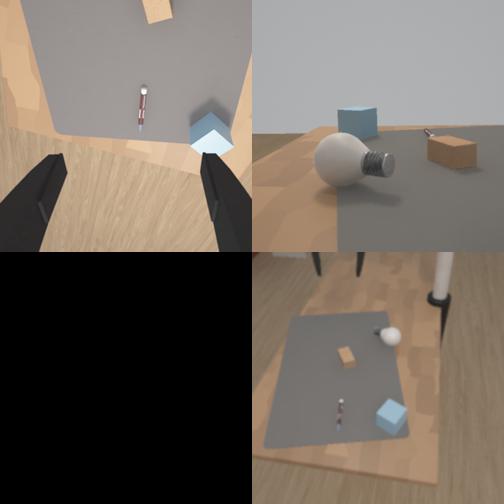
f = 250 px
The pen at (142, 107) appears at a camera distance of 17.9 in.
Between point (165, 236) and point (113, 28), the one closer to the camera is point (113, 28).
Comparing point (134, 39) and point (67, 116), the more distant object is point (67, 116).
